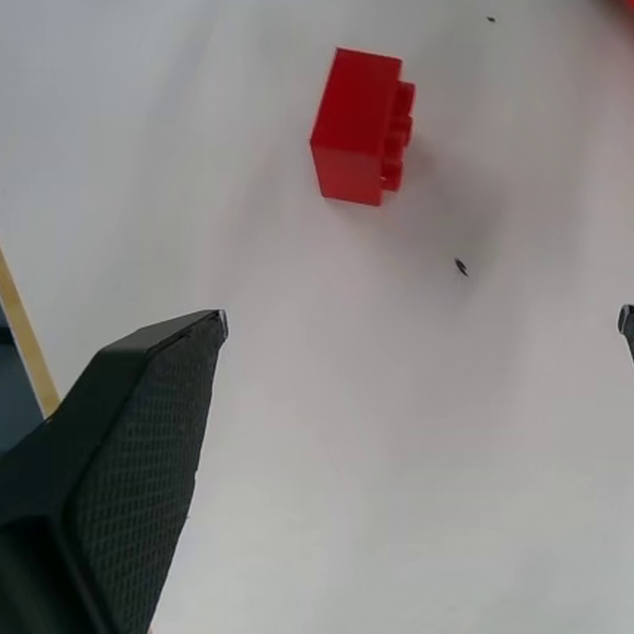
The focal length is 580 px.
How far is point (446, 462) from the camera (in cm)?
15.9
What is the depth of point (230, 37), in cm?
20.6
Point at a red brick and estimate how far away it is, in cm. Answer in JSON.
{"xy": [361, 126], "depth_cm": 15.4}
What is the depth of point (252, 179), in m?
0.189
